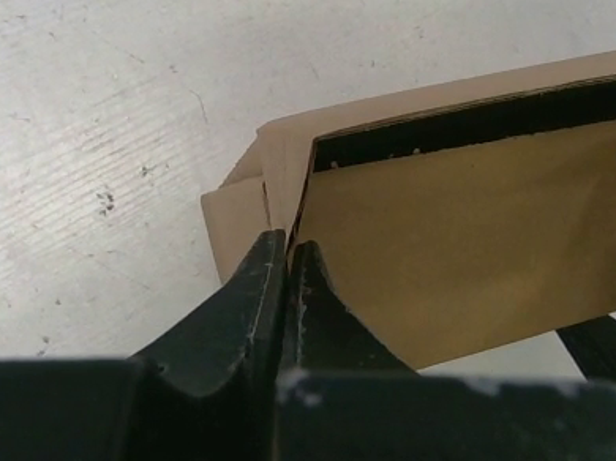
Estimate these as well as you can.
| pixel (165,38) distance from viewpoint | 33.1 centimeters |
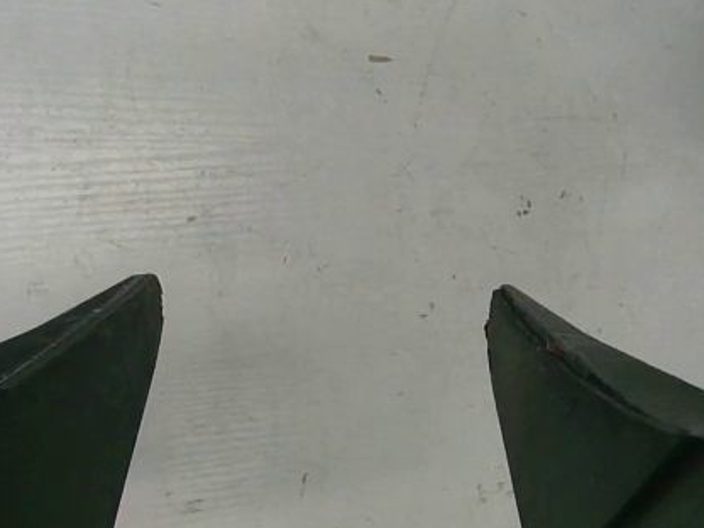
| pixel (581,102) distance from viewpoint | 37.3 centimeters |
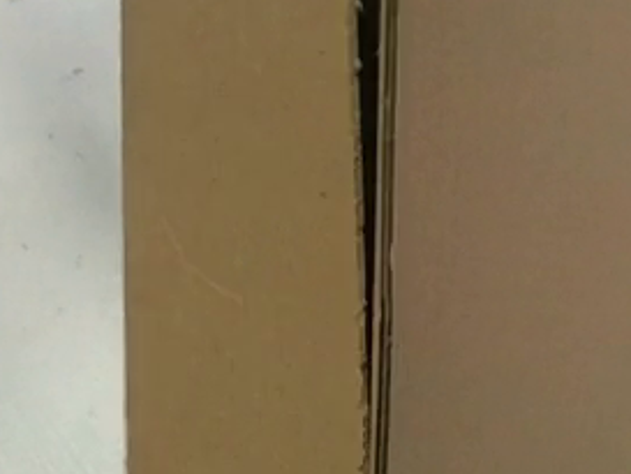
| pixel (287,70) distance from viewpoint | 12.8 centimeters |
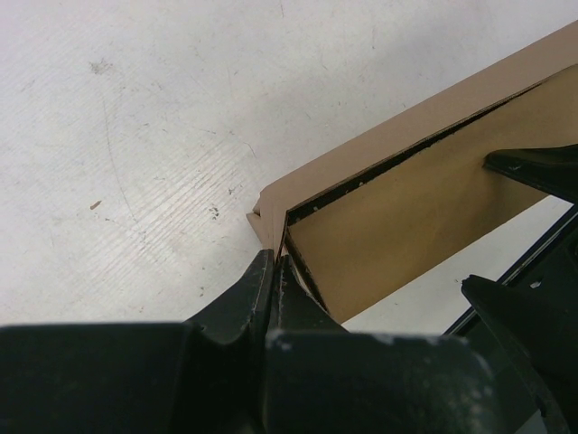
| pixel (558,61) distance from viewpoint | 19.4 centimeters |
